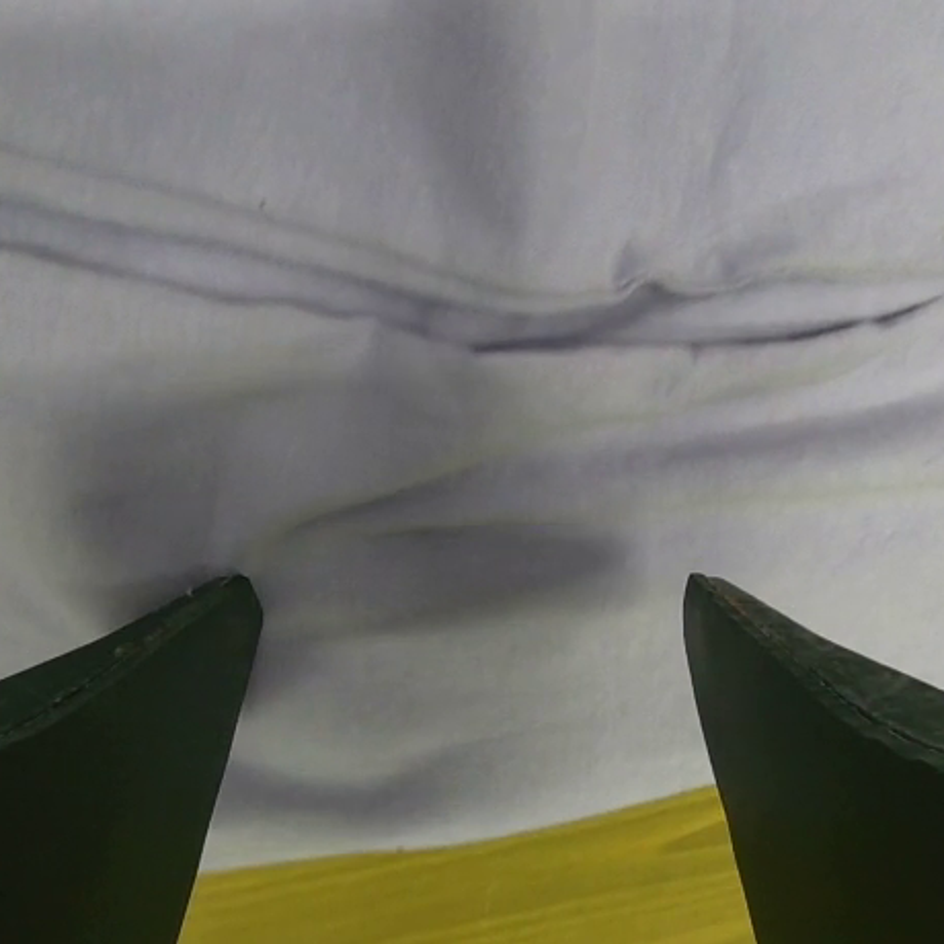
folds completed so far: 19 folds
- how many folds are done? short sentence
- 19 folds have been completed so far.
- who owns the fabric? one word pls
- Unknown
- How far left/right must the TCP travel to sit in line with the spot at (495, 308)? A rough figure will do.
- right by 5 mm
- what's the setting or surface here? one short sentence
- A wrinkled, pale grey fabric fills most of the view, with a yellow surface showing at the bottom edge.
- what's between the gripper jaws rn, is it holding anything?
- Nothing held, jaws are open
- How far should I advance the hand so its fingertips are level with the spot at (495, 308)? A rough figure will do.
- 38 mm
